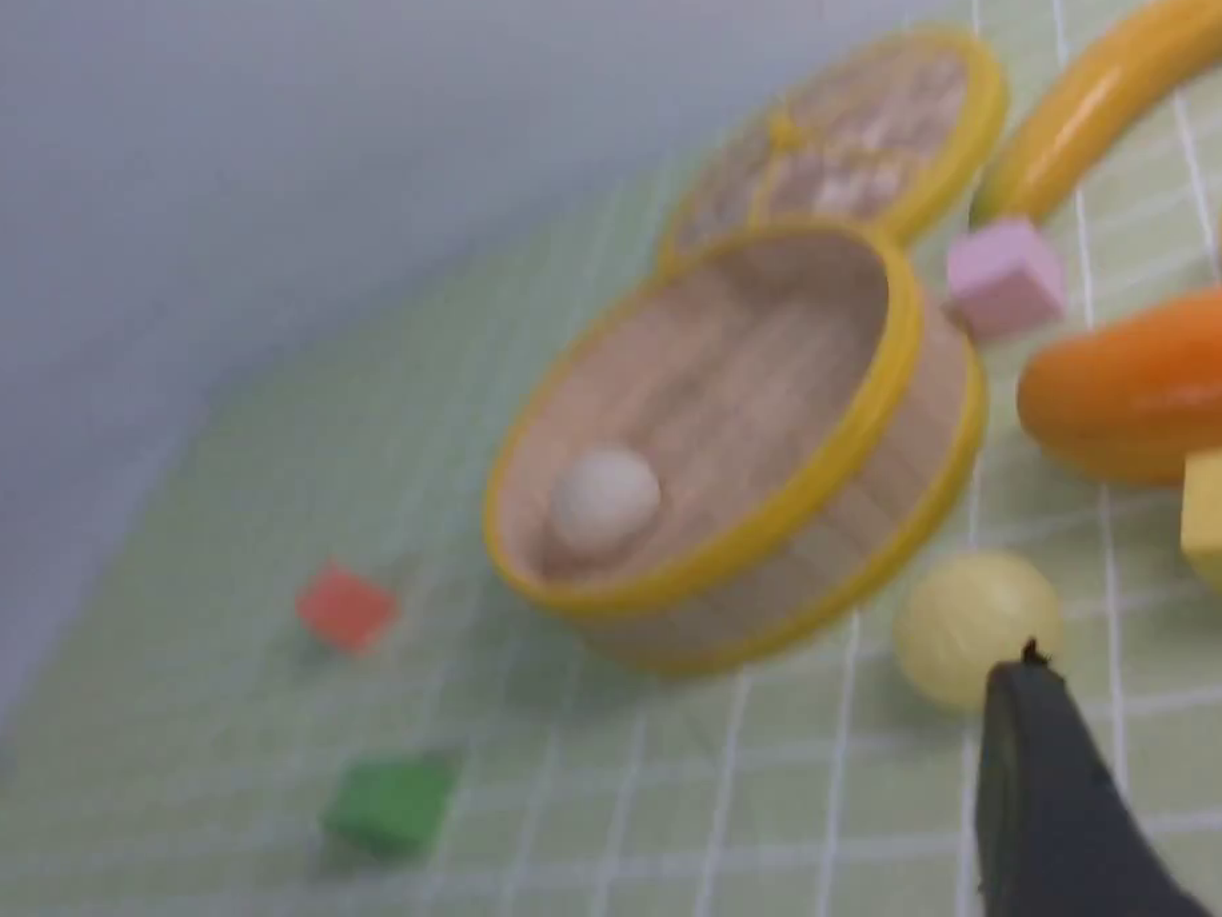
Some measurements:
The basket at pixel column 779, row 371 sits 563 mm from the camera.
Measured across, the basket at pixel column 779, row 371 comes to 194 mm.
